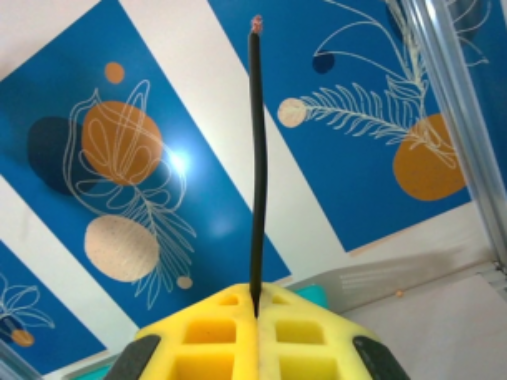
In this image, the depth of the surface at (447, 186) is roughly 0.57 m.
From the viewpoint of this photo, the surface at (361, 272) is 0.66 m away.
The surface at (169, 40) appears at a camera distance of 0.51 m.
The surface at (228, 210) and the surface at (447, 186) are 0.42 m apart.
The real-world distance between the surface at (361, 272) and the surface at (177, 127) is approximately 0.48 m.
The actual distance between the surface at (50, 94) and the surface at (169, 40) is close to 0.25 m.
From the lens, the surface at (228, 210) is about 0.62 m away.
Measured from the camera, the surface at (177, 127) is 0.56 m away.
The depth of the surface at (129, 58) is 0.53 m.
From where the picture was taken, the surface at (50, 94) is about 0.56 m away.
